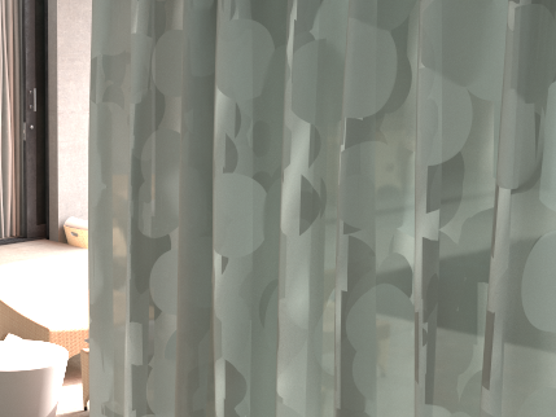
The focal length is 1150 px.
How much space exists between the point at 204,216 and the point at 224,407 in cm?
39

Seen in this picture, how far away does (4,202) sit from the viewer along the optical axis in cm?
960

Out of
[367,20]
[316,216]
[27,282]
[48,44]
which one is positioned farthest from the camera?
[48,44]

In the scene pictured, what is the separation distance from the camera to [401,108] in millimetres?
2117

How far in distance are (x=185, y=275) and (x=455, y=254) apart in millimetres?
639

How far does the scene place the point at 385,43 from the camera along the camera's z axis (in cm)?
206

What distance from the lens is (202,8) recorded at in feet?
7.58

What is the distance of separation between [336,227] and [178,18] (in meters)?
0.64

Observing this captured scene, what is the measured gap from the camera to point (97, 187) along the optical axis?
257cm

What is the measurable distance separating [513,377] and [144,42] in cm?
107

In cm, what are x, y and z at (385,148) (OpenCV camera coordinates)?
(19, -11, 210)

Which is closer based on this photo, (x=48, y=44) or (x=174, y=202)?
(x=174, y=202)

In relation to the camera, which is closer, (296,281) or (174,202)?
(296,281)

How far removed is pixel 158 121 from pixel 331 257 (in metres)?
0.56

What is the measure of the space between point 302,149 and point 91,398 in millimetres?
897

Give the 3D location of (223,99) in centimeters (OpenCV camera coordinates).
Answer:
(-11, -22, 226)

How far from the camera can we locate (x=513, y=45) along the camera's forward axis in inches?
72.9

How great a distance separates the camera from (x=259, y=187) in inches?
89.7

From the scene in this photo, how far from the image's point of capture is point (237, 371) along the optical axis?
2.32 m

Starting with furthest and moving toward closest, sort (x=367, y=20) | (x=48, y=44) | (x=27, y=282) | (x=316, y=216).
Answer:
(x=48, y=44) > (x=27, y=282) > (x=316, y=216) > (x=367, y=20)

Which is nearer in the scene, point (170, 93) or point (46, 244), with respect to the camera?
point (170, 93)

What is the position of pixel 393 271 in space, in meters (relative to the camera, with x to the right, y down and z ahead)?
(0.21, 0.12, 2.17)

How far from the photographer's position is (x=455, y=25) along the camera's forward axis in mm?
1950
